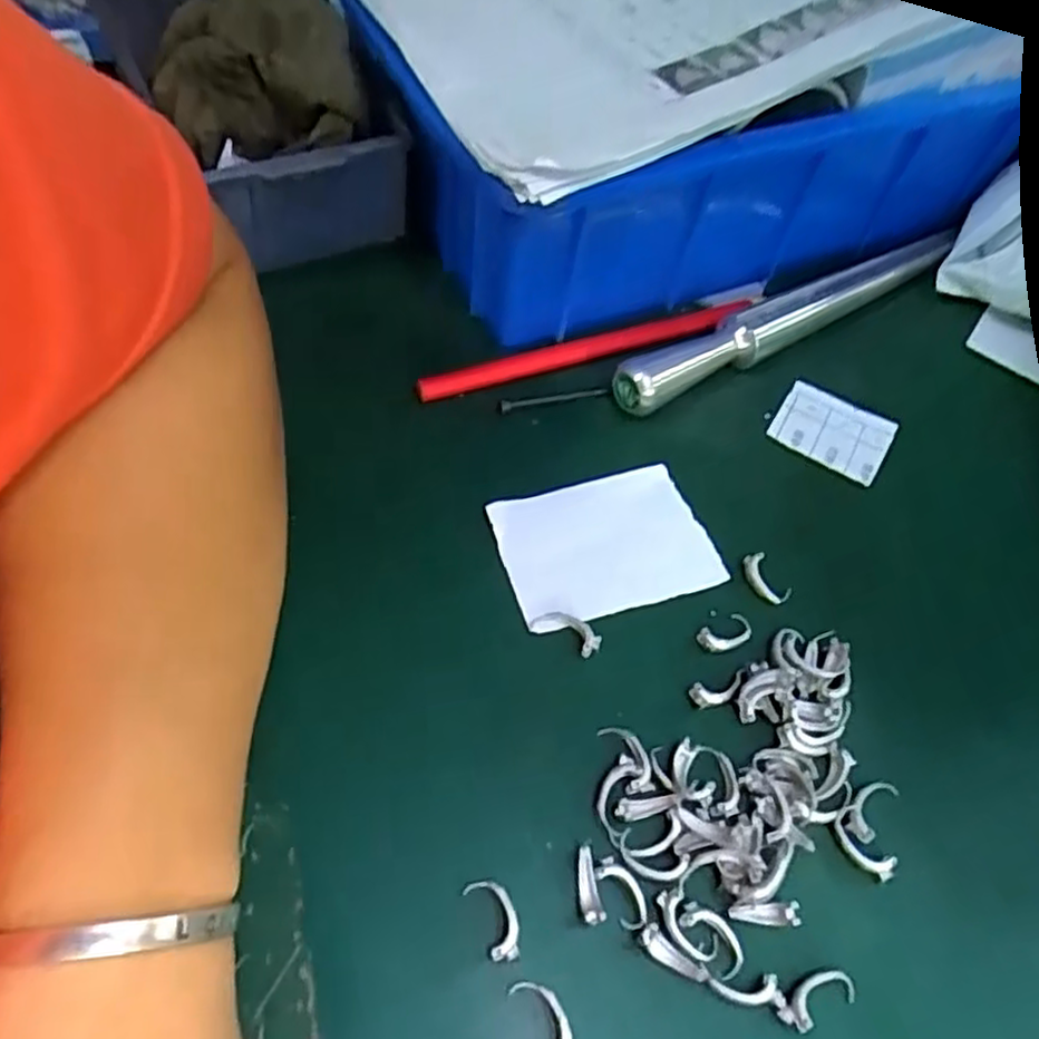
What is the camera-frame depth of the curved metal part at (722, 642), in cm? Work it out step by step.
Edge pixels: (698, 645), (749, 623)
Actual size parallel to the image plane ≈ 1.9 cm
Size in pixels = sqrt((749 - 698)^2 + (645 - 623)^2) = 56 px
Focal length ≈ 800 px
Depth = focal length * actual size / size in pixels = 800 * 1.9 / 56 = 27.1 cm
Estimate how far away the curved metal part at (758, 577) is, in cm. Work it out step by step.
Edge pixels: (746, 555), (782, 604)
Actual size parallel to the image plane ≈ 2.2 cm
Size in pixels = sqrt((782 - 746)^2 + (604 - 555)^2) = 61 px
Depth = focal length * actual size / size in pixels = 800 * 2.2 / 61 = 28.9 cm
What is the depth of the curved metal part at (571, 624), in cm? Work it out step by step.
Edge pixels: (536, 618), (598, 651)
Actual size parallel to the image plane ≈ 2.4 cm
Size in pixels = sqrt((598 - 536)^2 + (651 - 618)^2) = 70 px
Depth = focal length * actual size / size in pixels = 800 * 2.4 / 70 = 27.4 cm
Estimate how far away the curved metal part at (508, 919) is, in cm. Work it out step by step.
Edge pixels: (479, 880), (514, 960)
Actual size parallel to the image plane ≈ 2.4 cm
Size in pixels = sqrt((514 - 479)^2 + (960 - 880)^2) = 87 px
Depth = focal length * actual size / size in pixels = 800 * 2.4 / 87 = 22.1 cm
